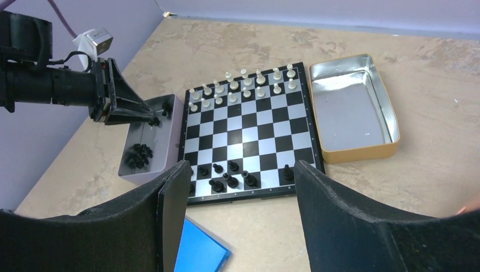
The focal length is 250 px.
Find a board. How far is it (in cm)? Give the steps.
Location: (255, 131)
Edges: (179, 150), (315, 124)
Size in the image = √((315 - 179)² + (150 - 124)²) = 138 px
Actual size ≈ 27.9 cm
Distance from the camera = focal length · actual size / size in the image = 250 · 27.9 / 138 = 50.5 cm
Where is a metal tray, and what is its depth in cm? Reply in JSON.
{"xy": [355, 118], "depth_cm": 44.6}
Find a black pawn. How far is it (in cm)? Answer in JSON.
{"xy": [251, 179], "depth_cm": 42.9}
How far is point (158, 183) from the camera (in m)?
0.103
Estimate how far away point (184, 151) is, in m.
0.512
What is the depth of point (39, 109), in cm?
61.7
